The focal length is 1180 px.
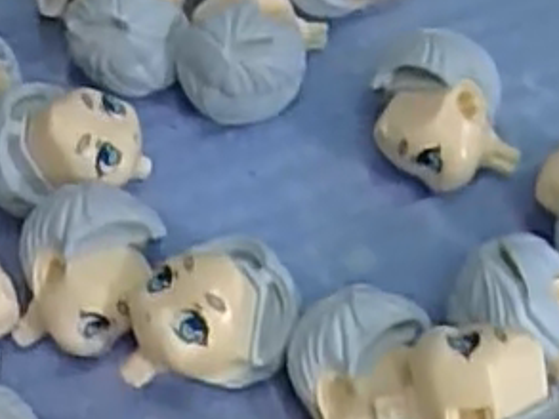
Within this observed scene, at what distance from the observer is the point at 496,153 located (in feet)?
0.688

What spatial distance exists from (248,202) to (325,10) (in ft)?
0.136

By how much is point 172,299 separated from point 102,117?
0.039m

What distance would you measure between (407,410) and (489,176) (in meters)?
0.055

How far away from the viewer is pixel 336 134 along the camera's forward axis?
224mm

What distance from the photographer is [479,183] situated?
0.700 feet

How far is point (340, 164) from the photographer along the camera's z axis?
221mm

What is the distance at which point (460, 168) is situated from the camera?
207 millimetres

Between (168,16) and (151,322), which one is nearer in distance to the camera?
(151,322)

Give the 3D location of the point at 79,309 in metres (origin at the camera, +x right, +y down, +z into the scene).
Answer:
(-0.032, 0.016, 0.194)

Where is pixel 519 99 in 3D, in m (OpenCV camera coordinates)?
(0.046, -0.021, 0.224)

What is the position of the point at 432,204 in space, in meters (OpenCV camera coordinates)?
(0.028, -0.001, 0.215)

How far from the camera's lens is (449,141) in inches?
7.99

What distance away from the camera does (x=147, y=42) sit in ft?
0.714

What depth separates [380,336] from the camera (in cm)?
18.3

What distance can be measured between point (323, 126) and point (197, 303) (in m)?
0.054

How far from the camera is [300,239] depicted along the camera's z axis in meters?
0.211

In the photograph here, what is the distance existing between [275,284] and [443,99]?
43mm

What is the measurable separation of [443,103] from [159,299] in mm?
59
